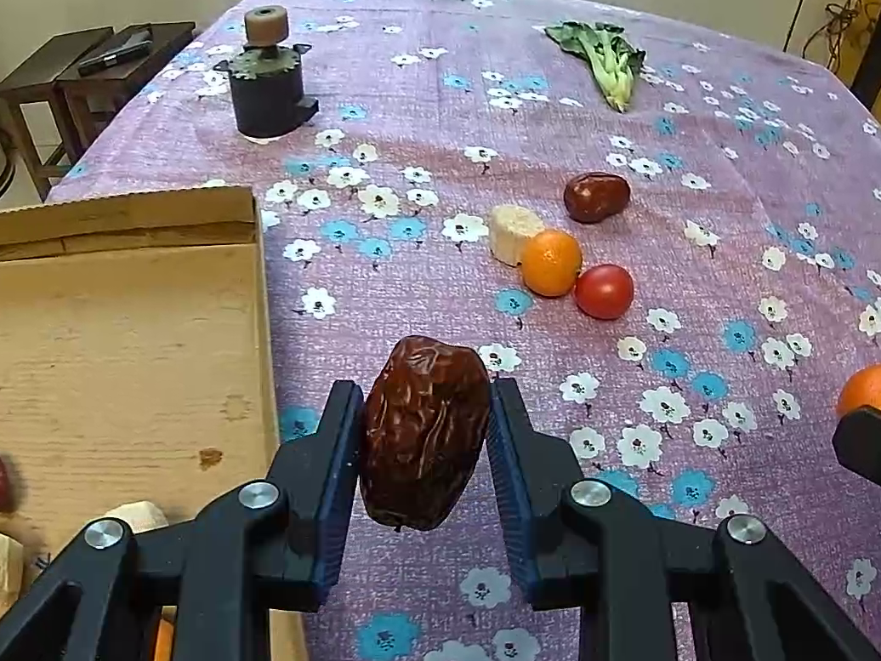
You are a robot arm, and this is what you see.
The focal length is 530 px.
**Question:** A curtain drawn sideways across the camera's view hides the brown knob at x=266, y=22 sooner than the wrinkled date at x=427, y=410. Was it drawn from the left or right?
**Answer:** Left

**Question:** If both were identical tools, which would look larger to this wrist camera, the brown knob at x=266, y=22 or the wrinkled date at x=427, y=410?
**Answer:** The wrinkled date

**Question:** If the picture were rotated 270 degrees clockwise, would the brown knob at x=266, y=22 appear above or below the tomato at x=606, y=287?
**Answer:** Below

**Question:** After rotating the image 180 degrees, does the tomato at x=606, y=287 appear to the left of the wrinkled date at x=427, y=410?
**Answer:** Yes

